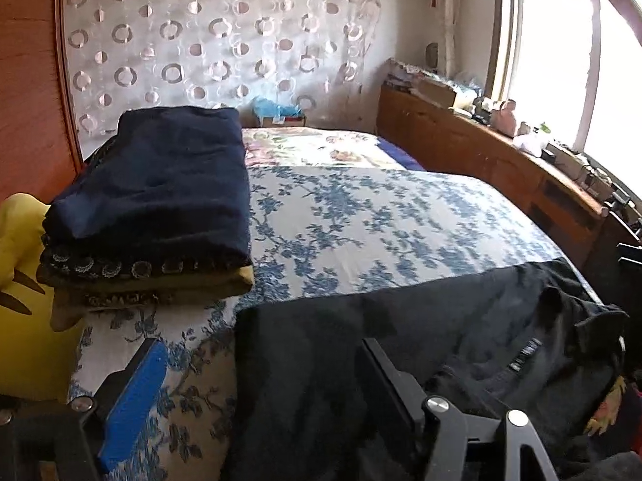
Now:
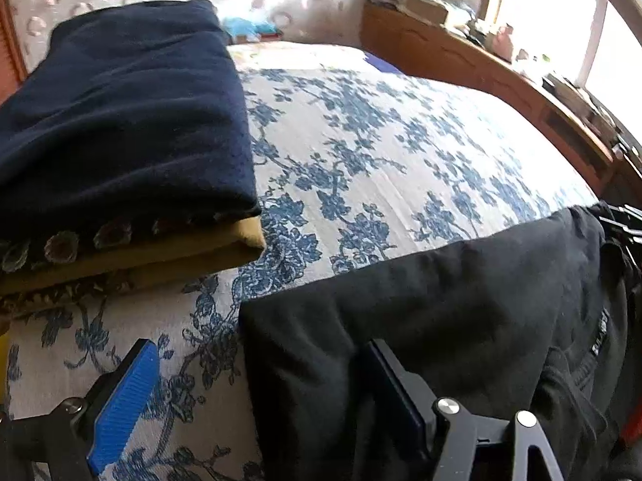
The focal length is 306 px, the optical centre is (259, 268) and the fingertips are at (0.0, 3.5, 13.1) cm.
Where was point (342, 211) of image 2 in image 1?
[308, 271]
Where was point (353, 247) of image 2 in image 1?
[311, 292]
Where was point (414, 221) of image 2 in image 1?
[359, 279]
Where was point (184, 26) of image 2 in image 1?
[218, 137]
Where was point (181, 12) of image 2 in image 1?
[216, 122]
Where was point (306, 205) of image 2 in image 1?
[286, 266]
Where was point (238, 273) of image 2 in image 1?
[238, 301]
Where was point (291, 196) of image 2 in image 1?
[277, 261]
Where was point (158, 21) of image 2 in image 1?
[201, 131]
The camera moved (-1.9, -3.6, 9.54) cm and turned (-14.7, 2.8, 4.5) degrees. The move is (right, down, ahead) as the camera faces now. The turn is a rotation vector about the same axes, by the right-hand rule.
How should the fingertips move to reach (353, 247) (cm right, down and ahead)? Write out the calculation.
Match in image 1: (311, 292)
Lens distortion: small
Without the rotation = (311, 292) rotated by (14.7, -2.8, -4.5) degrees = (295, 209)
Shift in x = 295 - 353 = -58 px
Pixels from centre = 295 - 259 = 36 px
Depth = (focal length × move right - pixels from centre × move ahead) / shift = (306 × (-1.9) - 36 × 9.54) / (-58) = (-581.4 - 343.44) / (-58) = -924.84 / (-58) = 15.9 cm
Right of the camera ≈ 5.1 cm
Down from the camera ≈ -1.1 cm
From the fingertips = (right, down, depth) - fingertips = (5.1, -1.1, 15.9) - (0.0, 3.5, 13.1) = (5.1, -4.6, 2.8) cm
Between the fingers? no
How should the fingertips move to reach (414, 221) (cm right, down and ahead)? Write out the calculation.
Match in image 1: (359, 279)
Lens distortion: too large to triangulate
Depth by eye ≈ 16.3 cm
Right of the camera ≈ 9.2 cm
Down from the camera ≈ -2.8 cm
From the fingertips = (right, down, depth) - fingertips = (9.2, -2.8, 16.3) - (0.0, 3.5, 13.1) = (9.2, -6.3, 3.2) cm
Between the fingers? no
